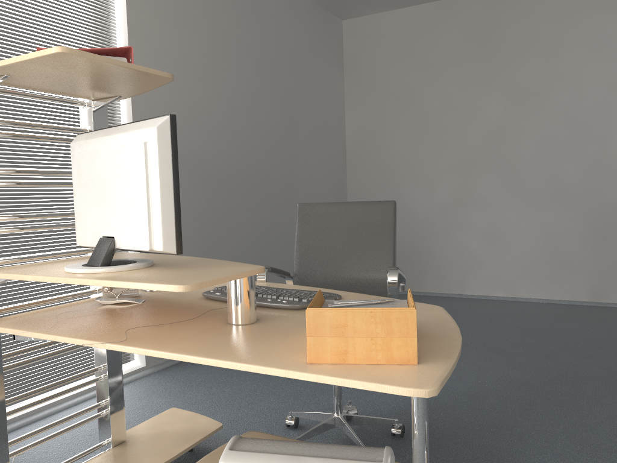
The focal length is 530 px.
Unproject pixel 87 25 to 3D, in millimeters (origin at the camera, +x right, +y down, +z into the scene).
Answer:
(-1263, -1177, 3047)

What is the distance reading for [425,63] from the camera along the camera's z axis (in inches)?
215

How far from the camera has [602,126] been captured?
187 inches

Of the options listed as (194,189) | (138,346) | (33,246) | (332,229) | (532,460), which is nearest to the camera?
(138,346)

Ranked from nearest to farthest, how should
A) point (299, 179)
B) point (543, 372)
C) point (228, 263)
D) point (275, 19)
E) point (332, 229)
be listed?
1. point (228, 263)
2. point (332, 229)
3. point (543, 372)
4. point (275, 19)
5. point (299, 179)

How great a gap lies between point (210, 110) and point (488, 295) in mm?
3266

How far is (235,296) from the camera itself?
1464 mm

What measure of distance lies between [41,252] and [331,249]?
5.03 ft

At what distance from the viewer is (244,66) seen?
14.0 ft

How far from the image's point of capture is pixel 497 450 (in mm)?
2223

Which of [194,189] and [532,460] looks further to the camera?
[194,189]

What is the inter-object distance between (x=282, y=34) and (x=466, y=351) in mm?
3105

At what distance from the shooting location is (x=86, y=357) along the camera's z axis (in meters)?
3.05

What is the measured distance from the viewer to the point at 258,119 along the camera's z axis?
4446 mm

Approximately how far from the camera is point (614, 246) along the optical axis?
477cm

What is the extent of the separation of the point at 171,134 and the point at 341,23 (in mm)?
4930

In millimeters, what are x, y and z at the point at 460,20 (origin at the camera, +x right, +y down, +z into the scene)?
(1500, -2082, 5267)

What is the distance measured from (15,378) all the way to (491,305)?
393 centimetres

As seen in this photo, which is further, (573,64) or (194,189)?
(573,64)

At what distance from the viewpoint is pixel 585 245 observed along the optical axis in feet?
16.0

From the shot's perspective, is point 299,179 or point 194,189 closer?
point 194,189

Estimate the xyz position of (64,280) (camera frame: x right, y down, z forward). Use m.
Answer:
(-0.63, 0.13, 1.39)

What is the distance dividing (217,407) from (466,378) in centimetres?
142
